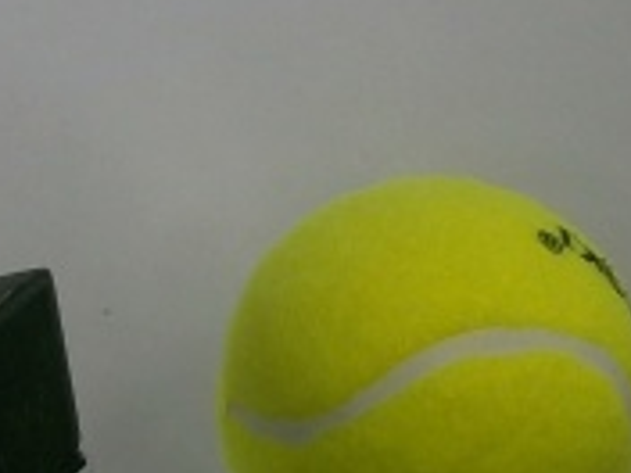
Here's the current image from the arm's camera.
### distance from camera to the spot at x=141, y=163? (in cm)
17.0 cm

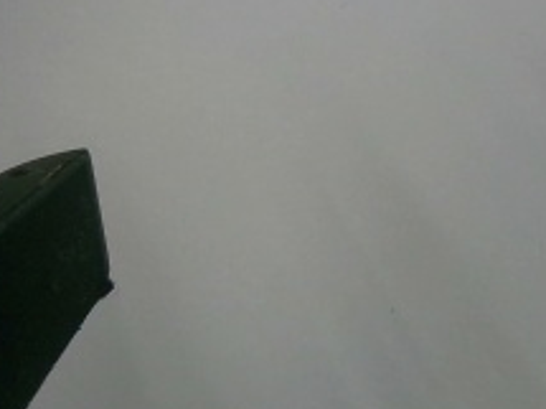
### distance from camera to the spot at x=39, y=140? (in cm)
23.6 cm

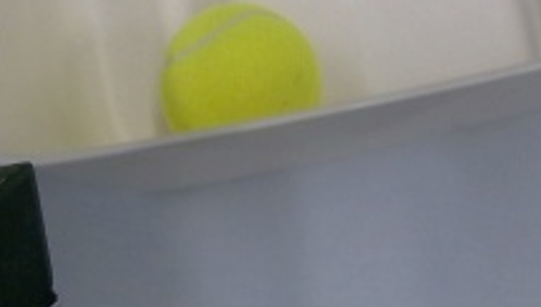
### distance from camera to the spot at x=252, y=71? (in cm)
26.2 cm

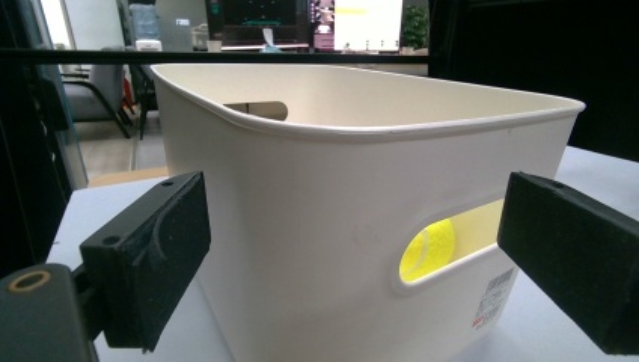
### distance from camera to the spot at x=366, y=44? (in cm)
254.2 cm

